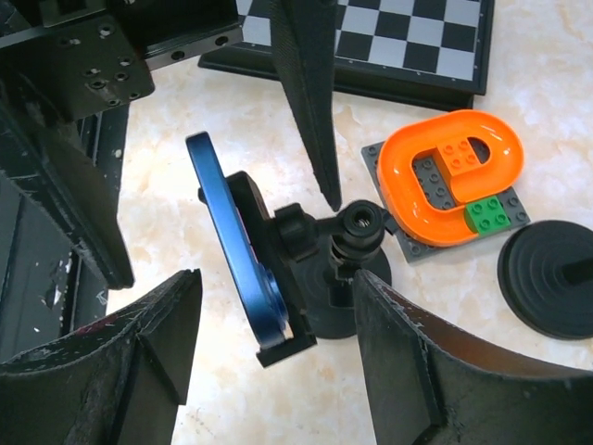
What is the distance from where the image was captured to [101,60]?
147 millimetres

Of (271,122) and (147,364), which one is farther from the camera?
(271,122)

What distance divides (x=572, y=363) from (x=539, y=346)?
0.099 ft

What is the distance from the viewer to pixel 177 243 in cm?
40.0

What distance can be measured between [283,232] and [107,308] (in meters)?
0.278

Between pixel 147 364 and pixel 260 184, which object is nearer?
pixel 147 364

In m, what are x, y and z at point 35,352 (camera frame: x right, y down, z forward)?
(-0.051, 0.025, 0.076)

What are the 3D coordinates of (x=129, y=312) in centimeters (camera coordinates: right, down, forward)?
(-4.2, 2.3, 9.9)

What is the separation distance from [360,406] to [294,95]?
0.970ft

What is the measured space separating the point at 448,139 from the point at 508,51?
167mm

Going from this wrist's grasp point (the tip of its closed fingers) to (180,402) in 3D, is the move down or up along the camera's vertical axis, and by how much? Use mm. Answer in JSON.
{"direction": "down", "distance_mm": 34}

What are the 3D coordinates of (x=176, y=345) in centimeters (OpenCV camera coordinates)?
(-3.5, 3.6, 11.7)

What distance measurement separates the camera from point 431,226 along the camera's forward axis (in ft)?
1.249

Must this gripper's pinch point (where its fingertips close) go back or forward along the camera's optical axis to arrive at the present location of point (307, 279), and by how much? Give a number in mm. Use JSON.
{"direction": "forward", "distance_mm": 225}

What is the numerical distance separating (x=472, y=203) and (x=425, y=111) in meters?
0.125

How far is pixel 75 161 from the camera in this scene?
0.152 metres

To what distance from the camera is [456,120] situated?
0.412 meters

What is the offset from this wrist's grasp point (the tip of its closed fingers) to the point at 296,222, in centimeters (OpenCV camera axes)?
(0.8, -2.1, 3.3)

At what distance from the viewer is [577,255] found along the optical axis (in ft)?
1.231

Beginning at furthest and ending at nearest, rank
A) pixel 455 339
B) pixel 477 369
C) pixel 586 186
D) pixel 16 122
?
pixel 586 186
pixel 16 122
pixel 455 339
pixel 477 369

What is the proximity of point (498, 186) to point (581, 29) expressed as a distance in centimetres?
26.2

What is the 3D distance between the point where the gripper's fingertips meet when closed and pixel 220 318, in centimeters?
24.6

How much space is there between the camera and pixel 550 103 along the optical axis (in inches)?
17.69

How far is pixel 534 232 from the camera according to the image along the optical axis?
38.6 cm

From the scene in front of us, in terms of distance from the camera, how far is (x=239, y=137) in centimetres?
43.8

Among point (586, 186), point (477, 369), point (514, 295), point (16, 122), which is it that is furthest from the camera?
point (586, 186)

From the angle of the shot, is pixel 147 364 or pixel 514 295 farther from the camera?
pixel 514 295
